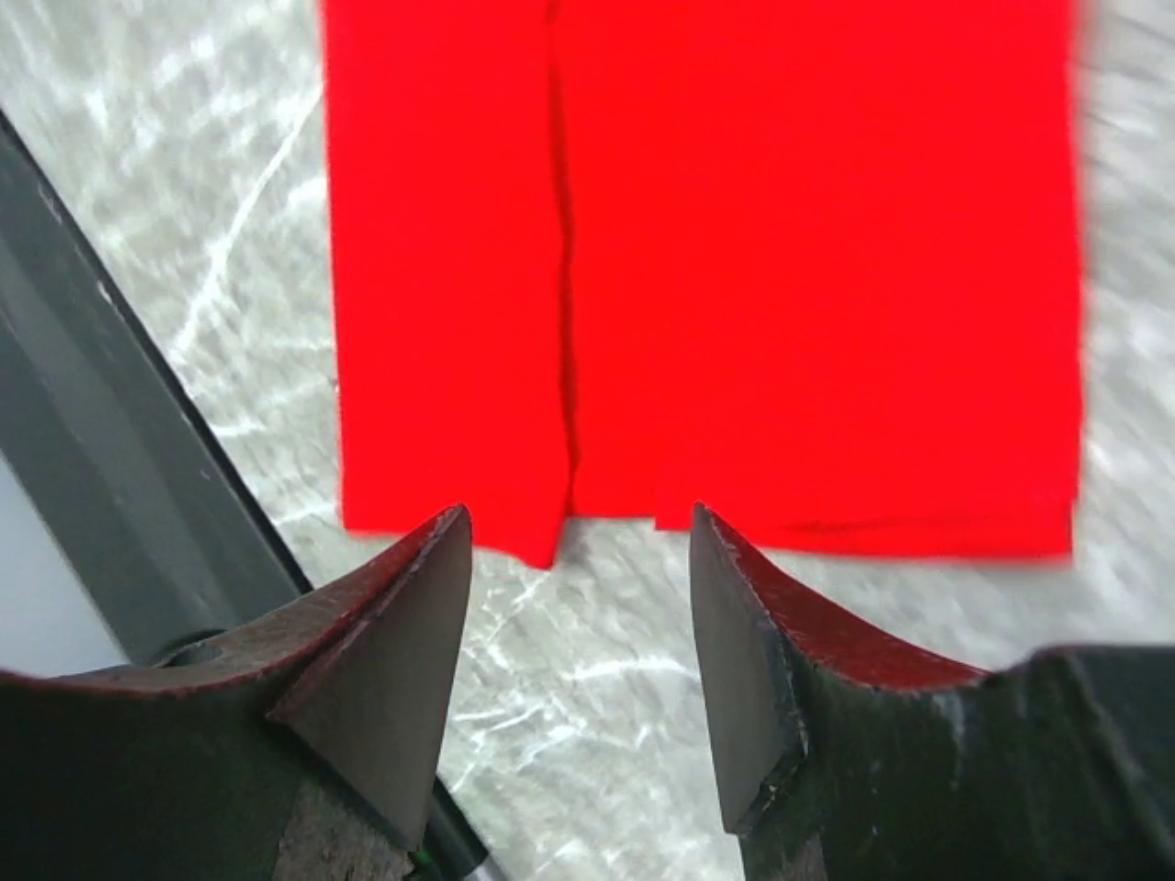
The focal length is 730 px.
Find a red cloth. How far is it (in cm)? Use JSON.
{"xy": [753, 243], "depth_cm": 23.6}
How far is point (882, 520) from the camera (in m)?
0.229
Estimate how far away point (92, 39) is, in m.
0.338
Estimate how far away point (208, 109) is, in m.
0.316
